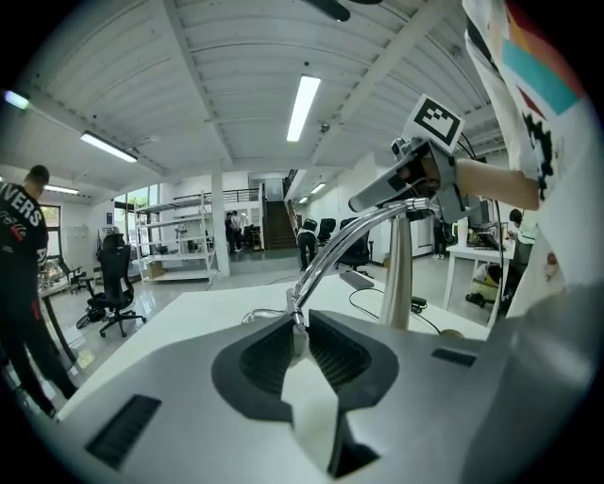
How far is the surface at (374, 123) to the surface at (214, 228)? Roughly is fine.
Answer:
4.1 m.
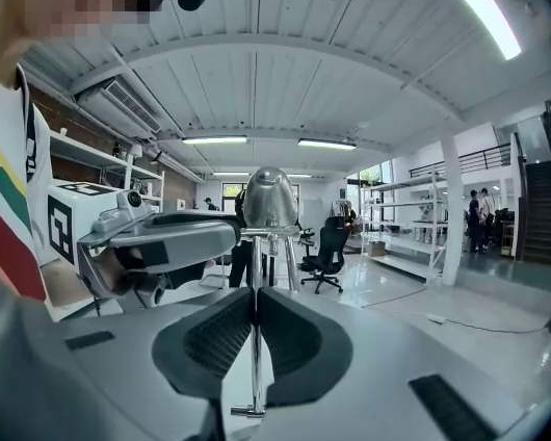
How far is the surface at (304, 183) to the surface at (245, 98)? Roughly is fine.
Answer:
3.6 m.
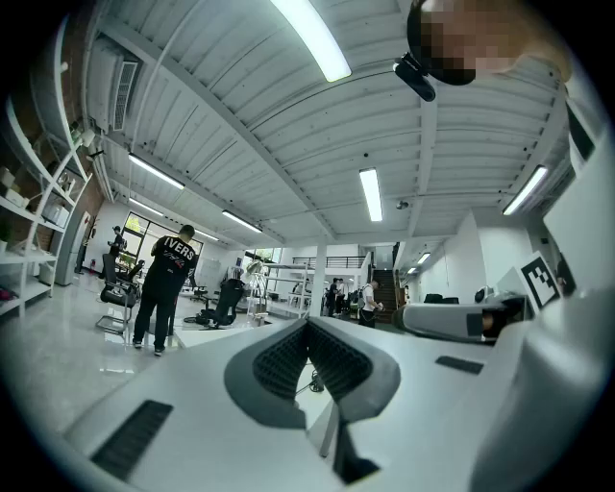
How far is the surface at (279, 112) to the surface at (342, 239)? Roughly is fine.
Answer:
3.5 m.
